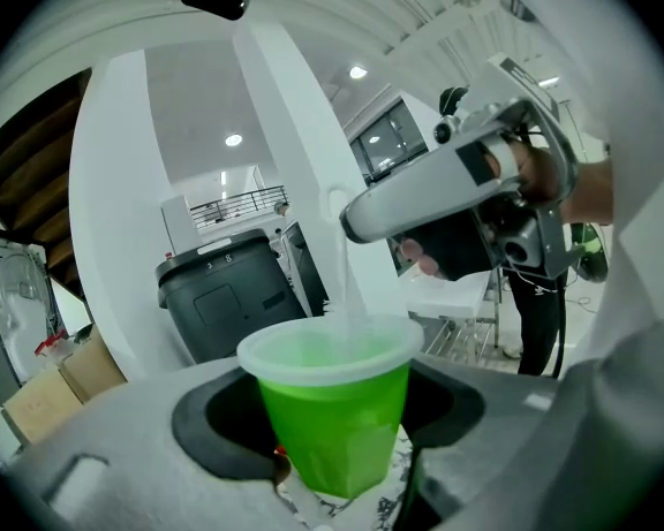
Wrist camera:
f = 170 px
Q1. Estimate the true distance between the spot at (270,177) and the spot at (361,141).
A) 10.60 m
B) 5.40 m
C) 2.75 m
D) 20.82 m
A1. C)

Q2. Of the spot at (295,256) and the spot at (413,128), which sits deeper in the scene?
A) the spot at (295,256)
B) the spot at (413,128)
A2. B)

Q3. Give me the depth of the spot at (361,141).
A) 2.78 m
B) 4.38 m
C) 1.76 m
D) 1.11 m
A3. B)

Q4. What's the depth of the spot at (216,203) in this frame?
A) 6.98 m
B) 3.95 m
C) 2.24 m
A4. B)

